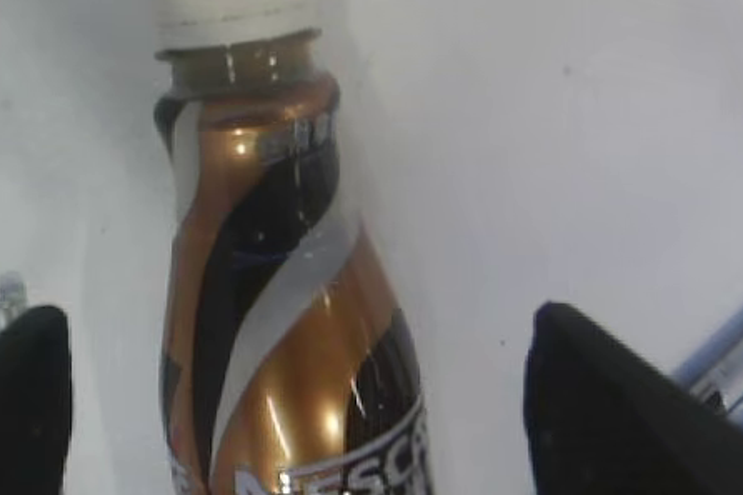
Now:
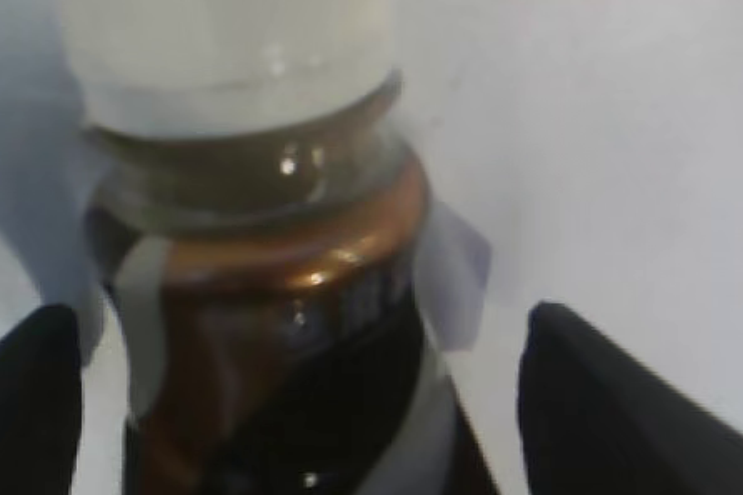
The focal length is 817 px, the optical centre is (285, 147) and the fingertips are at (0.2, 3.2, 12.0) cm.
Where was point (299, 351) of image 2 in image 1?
[267, 160]
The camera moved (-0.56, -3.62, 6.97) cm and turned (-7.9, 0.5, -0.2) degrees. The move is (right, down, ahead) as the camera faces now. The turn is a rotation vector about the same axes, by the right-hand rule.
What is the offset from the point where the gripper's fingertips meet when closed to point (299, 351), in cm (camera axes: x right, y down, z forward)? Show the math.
In image 1: (267, 160)
Lens distortion: small
Without the rotation = (267, 160) rotated by (7.9, -0.5, 0.2) degrees = (260, 47)
Shift in y = 47 - 351 = -304 px
Pixels from centre = 47 - 147 = -100 px
Depth = (focal length * move down - pixels from centre * move ahead) / shift = (817 * (-3.62) - (-100) * 6.97) / (-304) = (-2957.54 - (-697)) / (-304) = -2260.54 / (-304) = 7.4 cm
Right of the camera = (x - centre x) * depth / focal length = (299 - 285) * 7.4 / 817 = 0.1 cm
Down from the camera = (y - centre y) * depth / focal length = (351 - 147) * 7.4 / 817 = 1.8 cm
Offset = (right, down, depth) - fingertips = (0.1, 1.8, 7.4) - (0.2, 3.2, 12.0) = (-0.1, -1.4, -4.6) cm
Between the fingers? no
